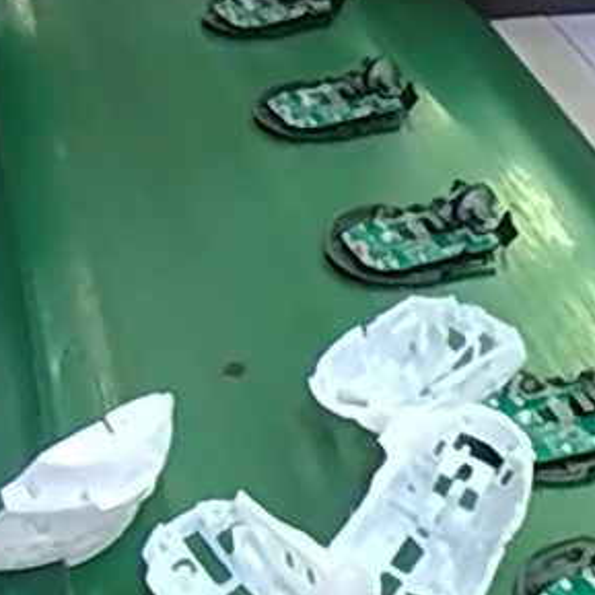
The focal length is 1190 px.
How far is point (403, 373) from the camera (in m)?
0.590
